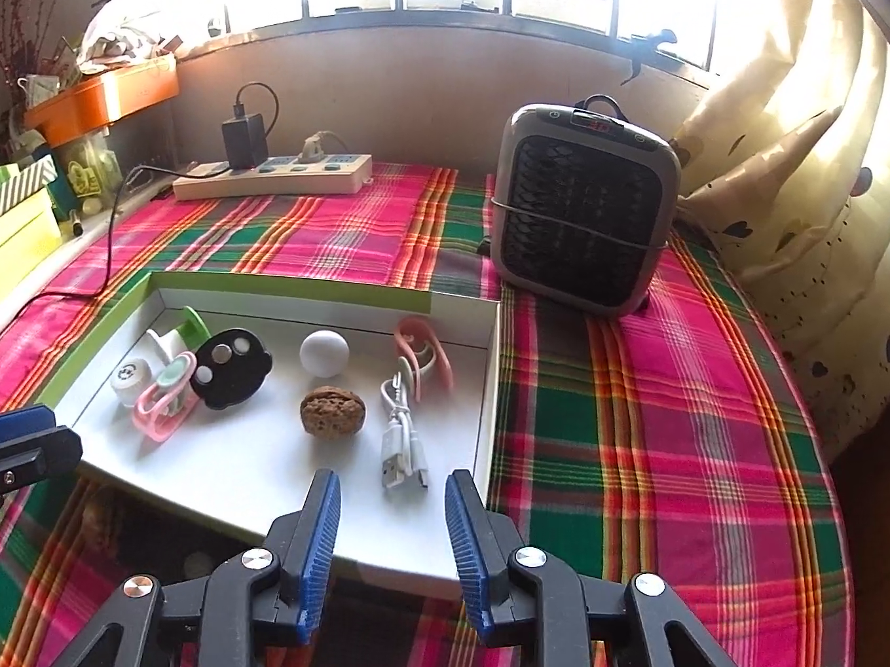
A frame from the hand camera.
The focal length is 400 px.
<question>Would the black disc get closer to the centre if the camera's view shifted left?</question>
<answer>yes</answer>
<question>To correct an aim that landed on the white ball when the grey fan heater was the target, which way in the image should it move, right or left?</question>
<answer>right</answer>
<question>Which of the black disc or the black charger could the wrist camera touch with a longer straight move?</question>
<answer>the black charger</answer>
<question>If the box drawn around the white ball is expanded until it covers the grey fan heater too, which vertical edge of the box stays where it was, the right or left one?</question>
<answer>left</answer>
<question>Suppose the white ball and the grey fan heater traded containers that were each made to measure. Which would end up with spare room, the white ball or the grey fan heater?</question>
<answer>the white ball</answer>
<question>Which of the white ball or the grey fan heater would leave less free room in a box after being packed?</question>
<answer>the grey fan heater</answer>
